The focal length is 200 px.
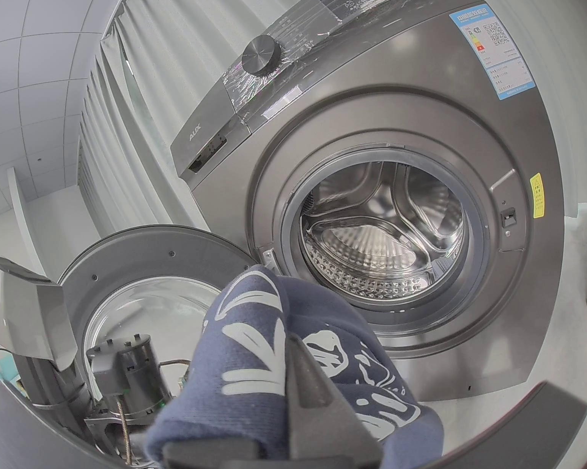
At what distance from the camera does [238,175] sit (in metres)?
0.32

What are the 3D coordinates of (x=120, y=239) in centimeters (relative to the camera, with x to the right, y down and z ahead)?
(-25.9, 1.0, 23.0)

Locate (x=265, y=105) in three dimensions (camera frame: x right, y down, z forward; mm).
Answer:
(-36, -182, 243)

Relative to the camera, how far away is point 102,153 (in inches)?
51.44

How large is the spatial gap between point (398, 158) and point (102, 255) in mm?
424

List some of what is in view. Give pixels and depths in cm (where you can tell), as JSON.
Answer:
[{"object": "drum", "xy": [384, 235], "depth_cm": 55.7}, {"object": "navy garment", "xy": [262, 363]}]

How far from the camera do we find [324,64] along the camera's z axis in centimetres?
19.0

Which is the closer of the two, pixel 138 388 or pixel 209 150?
pixel 138 388

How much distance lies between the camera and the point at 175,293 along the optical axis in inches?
10.46

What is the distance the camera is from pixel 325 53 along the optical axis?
0.598ft

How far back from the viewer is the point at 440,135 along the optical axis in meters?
0.19

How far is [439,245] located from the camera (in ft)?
1.63

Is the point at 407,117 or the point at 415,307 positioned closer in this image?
the point at 407,117

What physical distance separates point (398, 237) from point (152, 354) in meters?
0.60

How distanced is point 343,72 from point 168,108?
1.23 m

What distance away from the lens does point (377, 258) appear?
587mm

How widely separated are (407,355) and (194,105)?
1328 mm

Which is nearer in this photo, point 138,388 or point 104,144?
point 138,388
